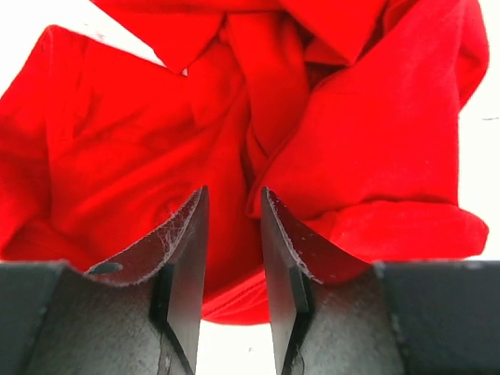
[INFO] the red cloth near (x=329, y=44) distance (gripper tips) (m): 0.071
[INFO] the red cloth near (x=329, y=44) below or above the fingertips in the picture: above
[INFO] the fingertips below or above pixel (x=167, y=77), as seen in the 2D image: below
